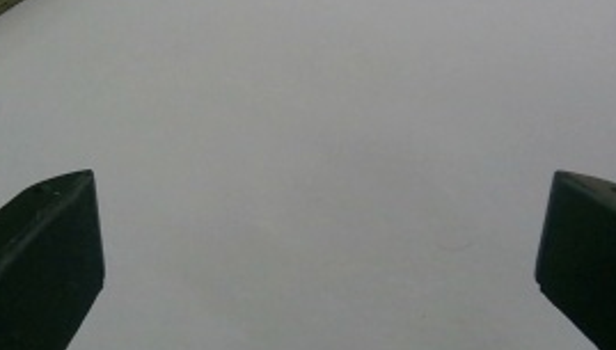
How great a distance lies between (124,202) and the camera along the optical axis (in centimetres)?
25.4

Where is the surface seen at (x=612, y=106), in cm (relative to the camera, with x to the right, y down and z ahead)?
(15.6, -3.5, 26.6)

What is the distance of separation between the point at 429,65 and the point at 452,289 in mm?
141

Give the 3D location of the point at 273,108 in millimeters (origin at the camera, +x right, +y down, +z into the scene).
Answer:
(-20, -38, 287)

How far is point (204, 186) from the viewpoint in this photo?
25.7 cm

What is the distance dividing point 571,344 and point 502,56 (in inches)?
6.61

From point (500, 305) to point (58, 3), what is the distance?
0.376 metres

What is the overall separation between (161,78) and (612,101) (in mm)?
256

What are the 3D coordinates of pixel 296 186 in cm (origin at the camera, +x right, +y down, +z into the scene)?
(-0.6, 0.6, 25.2)

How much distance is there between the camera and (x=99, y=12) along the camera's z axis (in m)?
0.366

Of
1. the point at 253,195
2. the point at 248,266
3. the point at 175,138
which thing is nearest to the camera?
the point at 248,266

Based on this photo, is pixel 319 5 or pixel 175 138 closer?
pixel 175 138

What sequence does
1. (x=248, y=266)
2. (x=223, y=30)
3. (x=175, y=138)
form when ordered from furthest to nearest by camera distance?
(x=223, y=30) → (x=175, y=138) → (x=248, y=266)

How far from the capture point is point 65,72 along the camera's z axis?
0.326 meters

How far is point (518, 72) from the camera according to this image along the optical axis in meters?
0.288

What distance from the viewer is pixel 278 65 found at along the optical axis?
1.017 ft

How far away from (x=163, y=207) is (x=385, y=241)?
4.40 inches

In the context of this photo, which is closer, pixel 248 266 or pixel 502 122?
pixel 248 266

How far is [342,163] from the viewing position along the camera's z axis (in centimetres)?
25.9

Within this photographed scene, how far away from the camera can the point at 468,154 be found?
0.838ft

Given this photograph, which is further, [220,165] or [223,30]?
[223,30]

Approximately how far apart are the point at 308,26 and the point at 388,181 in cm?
13.8

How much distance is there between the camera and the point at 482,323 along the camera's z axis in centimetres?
20.3
